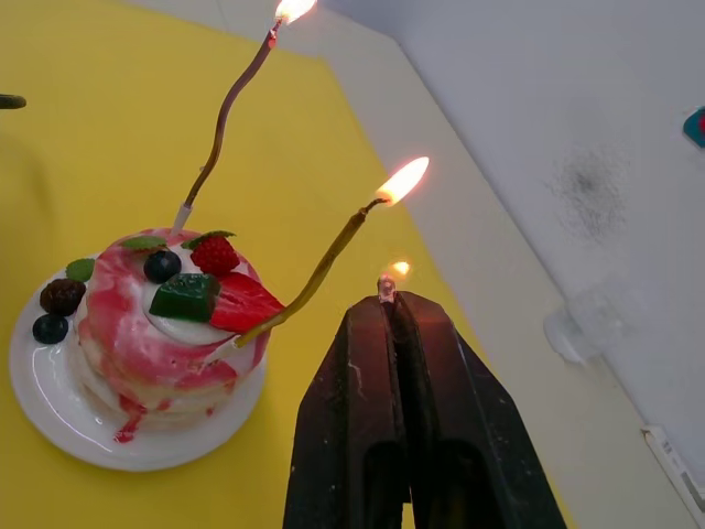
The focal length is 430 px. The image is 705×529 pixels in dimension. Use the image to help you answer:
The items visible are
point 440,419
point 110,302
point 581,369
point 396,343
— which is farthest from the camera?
point 581,369

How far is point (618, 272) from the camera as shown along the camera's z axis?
0.567 meters

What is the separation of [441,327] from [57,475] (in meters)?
0.203

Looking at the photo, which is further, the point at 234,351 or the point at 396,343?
the point at 234,351

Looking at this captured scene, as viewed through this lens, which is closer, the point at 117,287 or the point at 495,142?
the point at 117,287

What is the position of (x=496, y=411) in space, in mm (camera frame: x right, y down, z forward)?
(22, 23, 64)

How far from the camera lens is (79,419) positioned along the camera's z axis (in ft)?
0.620

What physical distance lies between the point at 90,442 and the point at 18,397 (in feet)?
0.124

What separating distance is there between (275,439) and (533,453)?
0.713ft

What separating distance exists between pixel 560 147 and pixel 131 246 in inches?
24.19

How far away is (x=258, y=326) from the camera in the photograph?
0.155 metres

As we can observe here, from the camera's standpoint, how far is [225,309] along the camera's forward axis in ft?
0.589

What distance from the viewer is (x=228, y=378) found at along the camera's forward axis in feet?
0.595

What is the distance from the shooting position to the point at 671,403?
52.7 centimetres

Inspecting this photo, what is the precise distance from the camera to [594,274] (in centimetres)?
59.0

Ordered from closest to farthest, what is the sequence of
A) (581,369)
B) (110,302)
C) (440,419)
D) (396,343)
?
(440,419), (396,343), (110,302), (581,369)

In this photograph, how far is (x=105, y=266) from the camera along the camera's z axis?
181mm

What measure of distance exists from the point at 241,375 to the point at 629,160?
23.00 inches

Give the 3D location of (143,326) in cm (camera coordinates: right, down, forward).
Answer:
(-8.2, 2.6, 16.7)

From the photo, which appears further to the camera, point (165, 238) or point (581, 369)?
point (581, 369)

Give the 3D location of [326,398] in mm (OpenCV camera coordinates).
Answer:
(-4, 21, 66)

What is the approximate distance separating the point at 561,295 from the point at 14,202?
0.625m

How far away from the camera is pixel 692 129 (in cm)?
50.8
